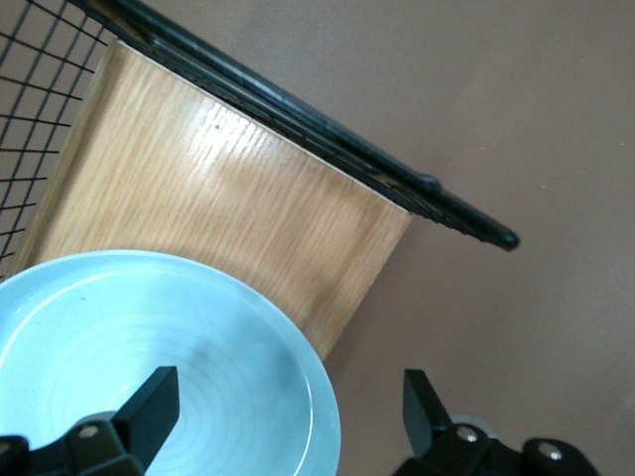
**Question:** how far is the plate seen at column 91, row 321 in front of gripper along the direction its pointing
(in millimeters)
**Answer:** 15 mm.

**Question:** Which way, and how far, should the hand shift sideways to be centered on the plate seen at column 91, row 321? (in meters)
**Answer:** Left: 0.094 m.

